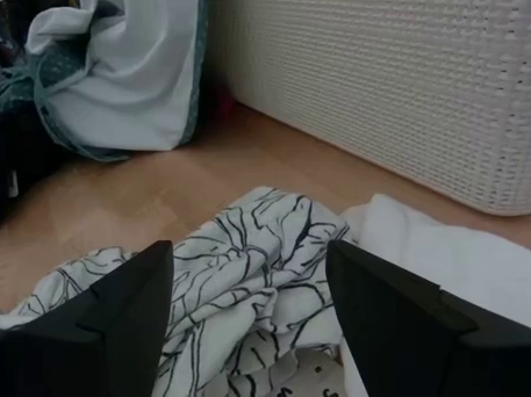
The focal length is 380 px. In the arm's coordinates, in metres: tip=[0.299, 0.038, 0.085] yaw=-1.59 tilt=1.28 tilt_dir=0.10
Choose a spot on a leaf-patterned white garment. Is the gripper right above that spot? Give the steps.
Leaf-patterned white garment: pixel (252, 310)
Spot straight below the gripper: (304, 356)
Gap right in the image ≈ -0.014 m
Gap up in the image ≈ 0.015 m
Image right, in the arm's axes = (cos(yaw), sin(yaw)) = (cos(-1.59), sin(-1.59)) = (-0.019, -1.000)
Image up, in the arm's axes = (-sin(yaw), cos(yaw)) = (1.000, -0.019)
Move = gap right × image right + gap up × image up = -0.014 × (-0.019, -1.000) + 0.015 × (1.000, -0.019) = (0.015, 0.014) m
Target = tip + move = (0.299, 0.038) + (0.015, 0.014) = (0.314, 0.052) m
Distance to move = √(0.015² + 0.014²) = 0.021 m
Lined up (within 0.02 m)? 0.021 ≥ 0.02, so no
